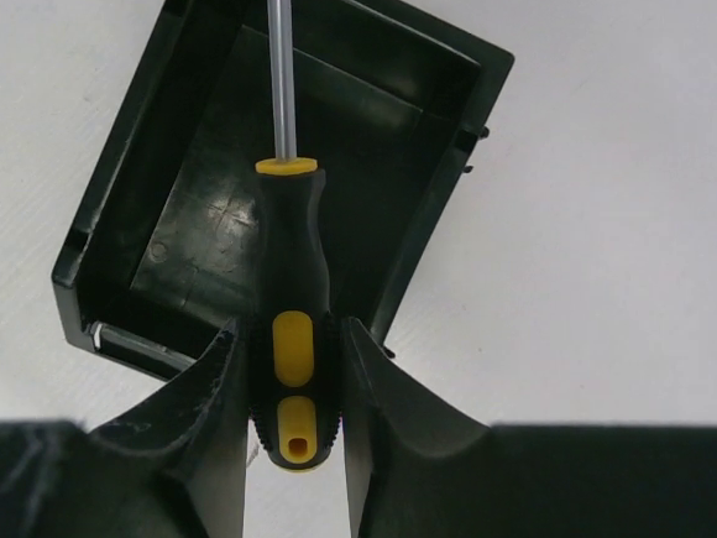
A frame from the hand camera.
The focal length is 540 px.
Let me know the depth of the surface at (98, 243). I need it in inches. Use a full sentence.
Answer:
The surface at (98, 243) lies at roughly 7.5 inches from the camera.
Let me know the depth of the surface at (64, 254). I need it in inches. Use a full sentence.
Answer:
The surface at (64, 254) lies at roughly 7.1 inches from the camera.
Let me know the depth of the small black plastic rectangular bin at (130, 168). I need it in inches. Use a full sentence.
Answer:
The small black plastic rectangular bin at (130, 168) lies at roughly 7.4 inches from the camera.
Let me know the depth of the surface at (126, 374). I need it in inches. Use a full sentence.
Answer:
The surface at (126, 374) lies at roughly 10.3 inches from the camera.
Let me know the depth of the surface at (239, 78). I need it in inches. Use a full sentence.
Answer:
The surface at (239, 78) lies at roughly 9.8 inches from the camera.
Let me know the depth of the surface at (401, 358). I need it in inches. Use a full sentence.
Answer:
The surface at (401, 358) lies at roughly 11.0 inches from the camera.
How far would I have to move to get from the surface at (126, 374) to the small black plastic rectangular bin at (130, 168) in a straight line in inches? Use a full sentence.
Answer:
Going straight from the surface at (126, 374) to the small black plastic rectangular bin at (130, 168) covers 4.8 inches.
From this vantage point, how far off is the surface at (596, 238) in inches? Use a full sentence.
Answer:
From where the picture was taken, the surface at (596, 238) is about 11.2 inches away.
